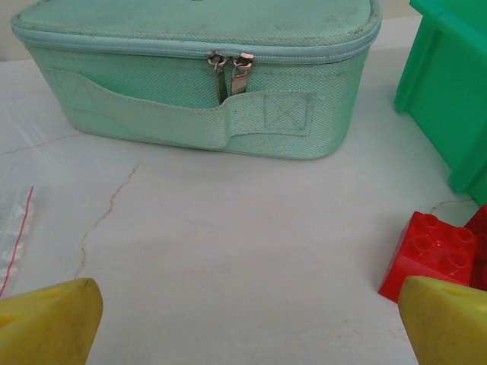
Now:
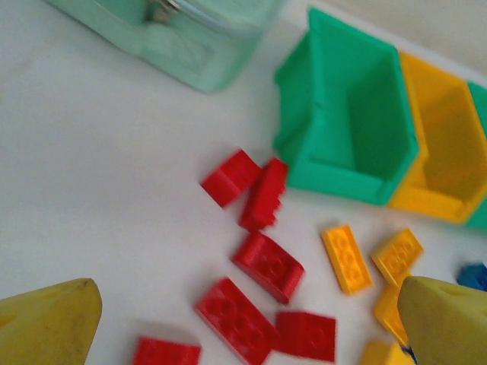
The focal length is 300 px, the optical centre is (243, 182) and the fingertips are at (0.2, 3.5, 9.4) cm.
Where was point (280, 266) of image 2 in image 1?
out of view
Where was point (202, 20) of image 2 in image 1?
[287, 60]
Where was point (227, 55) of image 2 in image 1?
[336, 92]
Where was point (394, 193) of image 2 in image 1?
out of view
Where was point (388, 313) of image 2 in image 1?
out of view
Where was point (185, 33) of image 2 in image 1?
[272, 89]
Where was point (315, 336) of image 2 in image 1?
out of view
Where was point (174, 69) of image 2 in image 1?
[271, 145]
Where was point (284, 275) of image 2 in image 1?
out of view
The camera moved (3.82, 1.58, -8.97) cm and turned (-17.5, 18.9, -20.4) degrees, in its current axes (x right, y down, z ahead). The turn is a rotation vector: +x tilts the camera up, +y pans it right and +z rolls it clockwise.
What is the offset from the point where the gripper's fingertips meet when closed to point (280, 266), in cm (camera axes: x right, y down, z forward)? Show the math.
In image 1: out of view, so can't triangulate
Depth ≈ 24.9 cm
Right of the camera = (x - centre x) · depth / focal length = (280 - 243) · 24.9 / 300 = 3.1 cm
Down from the camera = (y - centre y) · depth / focal length = (266 - 182) · 24.9 / 300 = 7.0 cm
Offset = (right, down, depth) - fingertips = (3.1, 7.0, 24.9) - (0.2, 3.5, 9.4) = (2.9, 3.5, 15.5) cm
Would closing now pinch that exact spot? no
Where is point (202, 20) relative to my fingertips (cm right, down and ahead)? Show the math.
In image 1: (287, 60)
Lens distortion: small
Without the rotation = (287, 60) rotated by (17.5, -18.9, 20.4) degrees = (253, -50)
Shift in y = -50 - 20 = -70 px
Pixels from centre = -50 - 182 = -232 px
Depth = (focal length · move down - pixels from centre · move ahead) / shift = (300 · 1.58 - (-232) · (-8.97)) / (-70) = (474 - 2081.04) / (-70) = -1607.04 / (-70) = 23.0 cm
Right of the camera = (x - centre x) · depth / focal length = (202 - 243) · 23.0 / 300 = -3.1 cm
Down from the camera = (y - centre y) · depth / focal length = (20 - 182) · 23.0 / 300 = -12.4 cm
Offset = (right, down, depth) - fingertips = (-3.1, -12.4, 23.0) - (0.2, 3.5, 9.4) = (-3.3, -15.9, 13.6) cm
Would closing now pinch that exact spot? no
